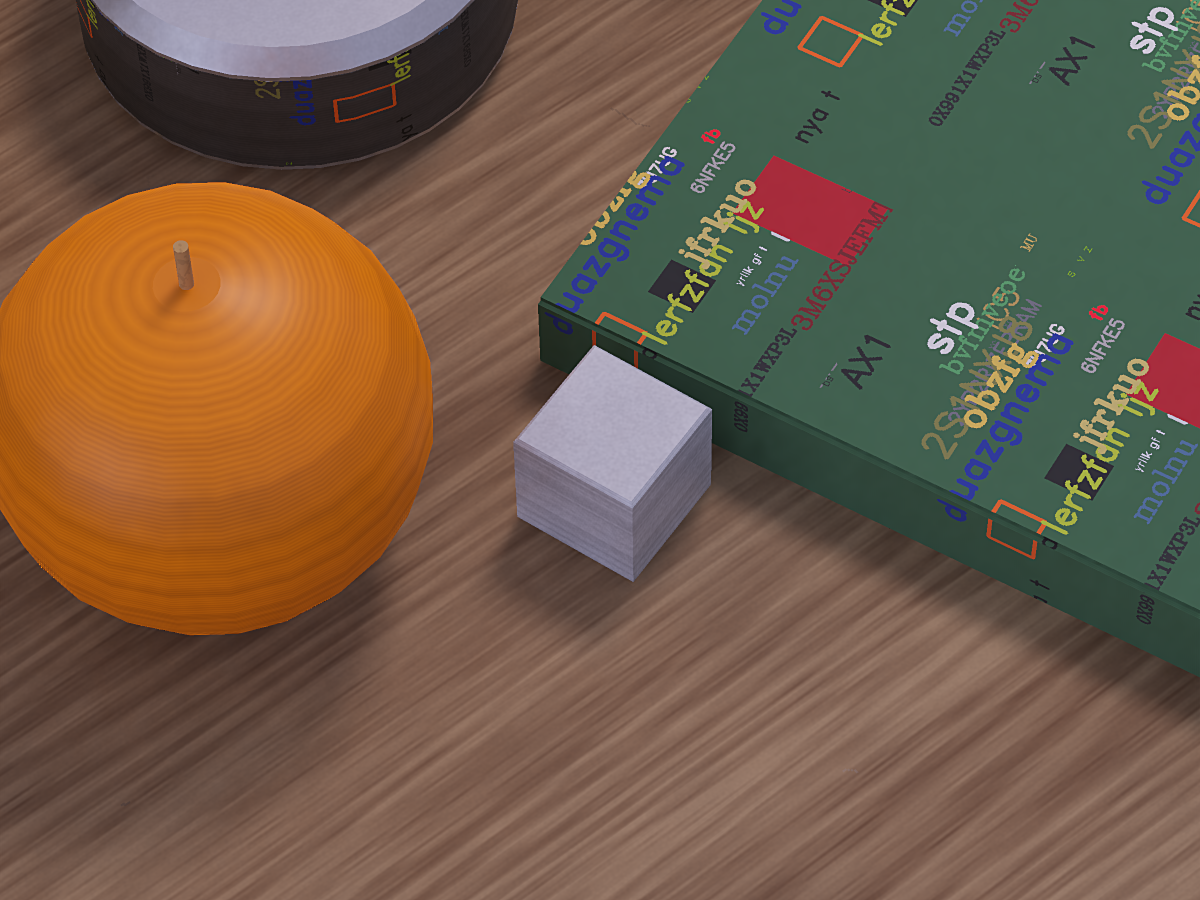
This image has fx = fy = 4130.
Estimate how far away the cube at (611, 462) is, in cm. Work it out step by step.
Actual size: about 3.4 cm
Endpoints: (566, 543), (658, 380)
Size in pixels = sqrt((658 - 566)^2 + (543 - 380)^2) = 187 px
Distance from the camera = focal length * actual size / size in pixels = 4130 * 3.4 / 187 = 75.1 cm
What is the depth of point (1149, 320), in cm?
73.6
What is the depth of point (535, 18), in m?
0.80
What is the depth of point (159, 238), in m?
0.68
